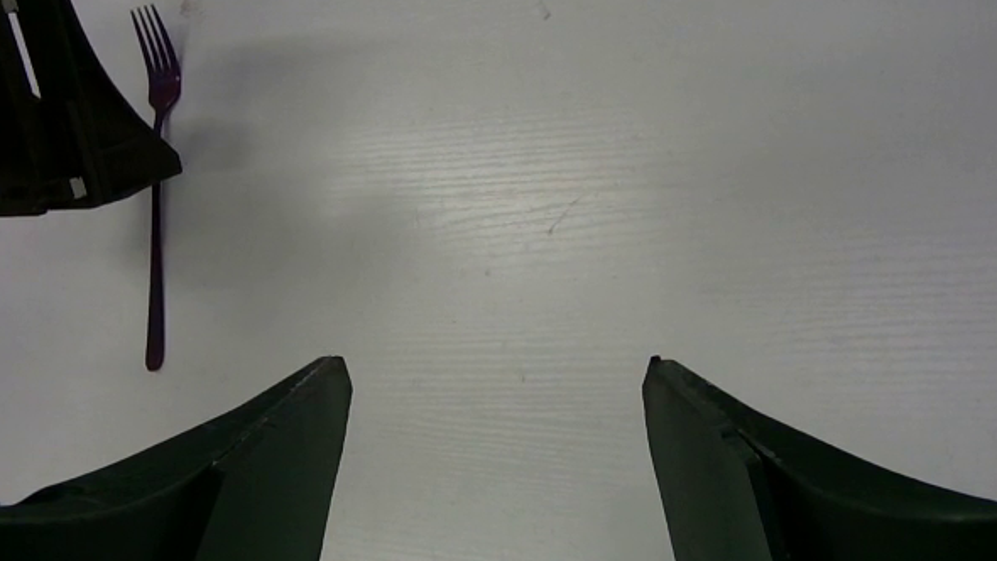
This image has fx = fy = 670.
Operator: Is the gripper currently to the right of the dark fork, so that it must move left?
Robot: Yes.
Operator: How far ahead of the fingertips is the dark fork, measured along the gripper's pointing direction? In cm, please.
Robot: 27.3 centimetres.
